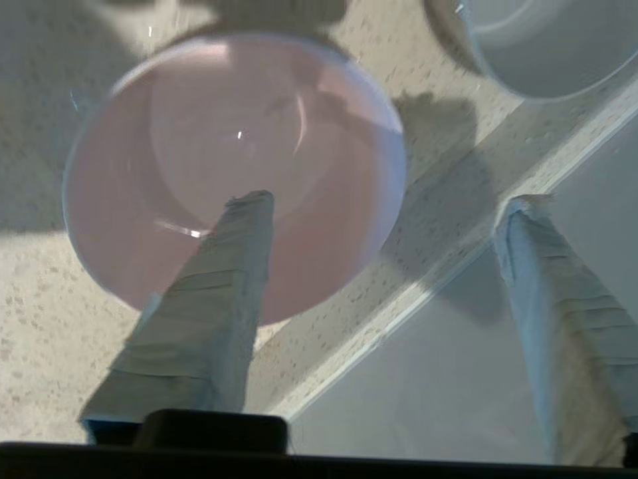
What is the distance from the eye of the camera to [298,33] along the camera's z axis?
178 millimetres

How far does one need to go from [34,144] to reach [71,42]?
0.131 feet

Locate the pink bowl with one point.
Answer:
(232,173)

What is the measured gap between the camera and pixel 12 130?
0.16 meters

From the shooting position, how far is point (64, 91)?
0.16m

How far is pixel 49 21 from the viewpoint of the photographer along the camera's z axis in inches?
5.80

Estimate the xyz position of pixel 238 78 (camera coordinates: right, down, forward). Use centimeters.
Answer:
(-3.3, -6.6, 17.9)

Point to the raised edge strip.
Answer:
[451, 253]

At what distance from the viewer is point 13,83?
0.15 meters

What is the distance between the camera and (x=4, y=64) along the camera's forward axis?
0.489ft

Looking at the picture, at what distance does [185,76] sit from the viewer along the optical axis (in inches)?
6.73

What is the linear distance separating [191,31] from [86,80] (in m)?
0.04

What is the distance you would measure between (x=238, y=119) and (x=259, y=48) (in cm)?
3.1

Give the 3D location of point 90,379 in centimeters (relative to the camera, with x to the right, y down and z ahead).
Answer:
(-12.0, 7.3, 23.0)

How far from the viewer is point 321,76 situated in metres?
0.18
